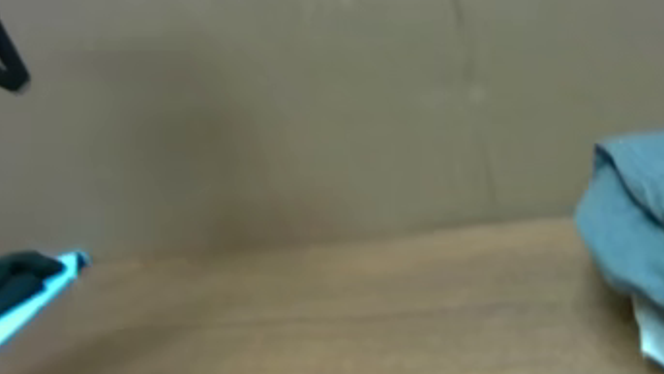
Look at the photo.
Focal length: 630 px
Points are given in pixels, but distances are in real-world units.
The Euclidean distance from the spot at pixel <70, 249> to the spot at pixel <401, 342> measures 532 mm.
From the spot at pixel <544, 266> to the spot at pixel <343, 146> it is 245 mm.
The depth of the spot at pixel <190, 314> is 623 mm.
